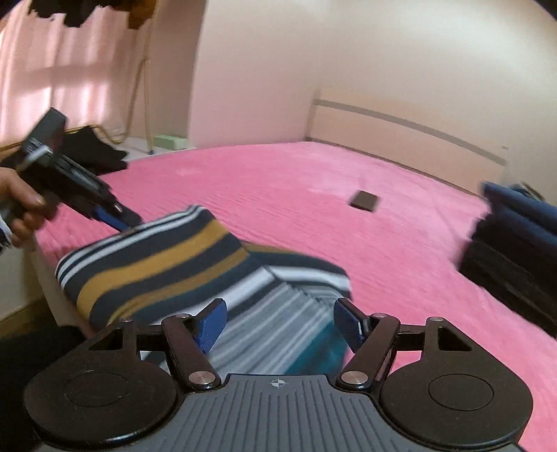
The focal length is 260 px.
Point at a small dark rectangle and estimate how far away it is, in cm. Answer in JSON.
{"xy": [364, 201], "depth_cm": 73.9}
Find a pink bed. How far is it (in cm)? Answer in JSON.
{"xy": [313, 194], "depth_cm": 73.3}
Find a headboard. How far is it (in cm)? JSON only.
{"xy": [400, 128], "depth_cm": 137.8}
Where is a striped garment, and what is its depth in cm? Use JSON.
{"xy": [156, 264], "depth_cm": 31.7}
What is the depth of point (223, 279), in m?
0.325
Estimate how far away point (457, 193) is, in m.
1.209
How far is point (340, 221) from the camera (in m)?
0.605
